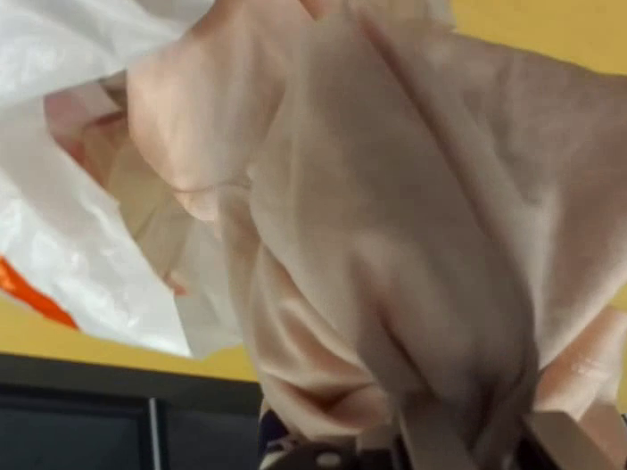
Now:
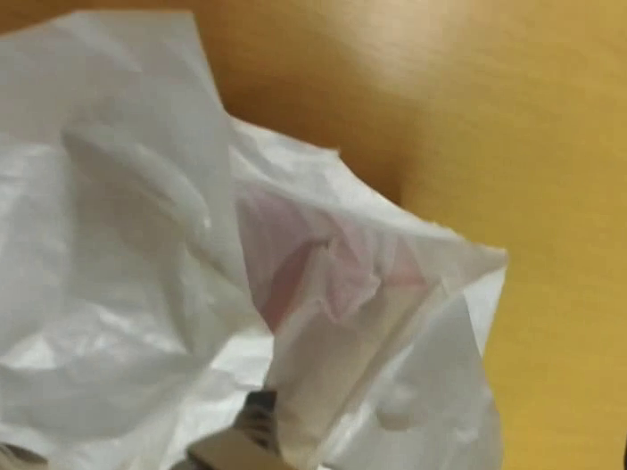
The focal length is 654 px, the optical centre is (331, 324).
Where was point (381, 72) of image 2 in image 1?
out of view
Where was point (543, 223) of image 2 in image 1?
out of view
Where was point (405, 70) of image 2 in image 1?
out of view
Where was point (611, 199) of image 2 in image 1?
out of view
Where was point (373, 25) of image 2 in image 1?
out of view
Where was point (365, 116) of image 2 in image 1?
out of view
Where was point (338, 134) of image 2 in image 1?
out of view
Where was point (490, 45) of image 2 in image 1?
out of view
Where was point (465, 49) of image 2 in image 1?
out of view
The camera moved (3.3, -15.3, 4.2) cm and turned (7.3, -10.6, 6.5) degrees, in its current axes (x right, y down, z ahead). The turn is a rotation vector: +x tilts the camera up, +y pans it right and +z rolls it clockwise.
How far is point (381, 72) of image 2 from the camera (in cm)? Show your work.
Match in image 1: out of view, so can't triangulate
Depth by eye ≈ 31.4 cm
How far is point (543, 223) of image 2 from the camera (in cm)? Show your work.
Match in image 1: out of view, so can't triangulate
Depth by eye ≈ 40.0 cm
